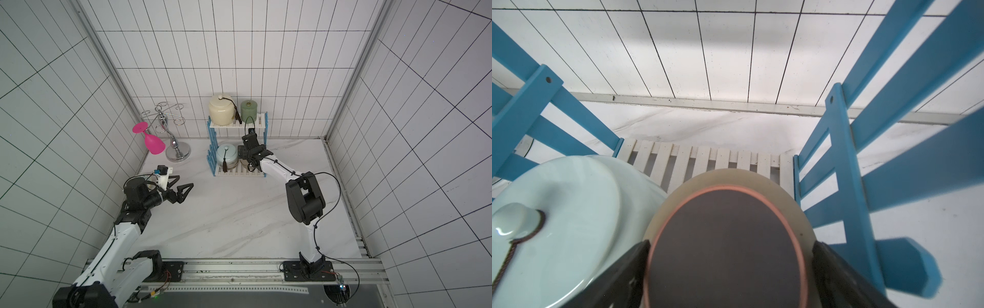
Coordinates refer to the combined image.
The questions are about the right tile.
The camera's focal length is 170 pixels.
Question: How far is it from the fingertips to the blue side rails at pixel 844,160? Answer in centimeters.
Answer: 10.2 centimeters.

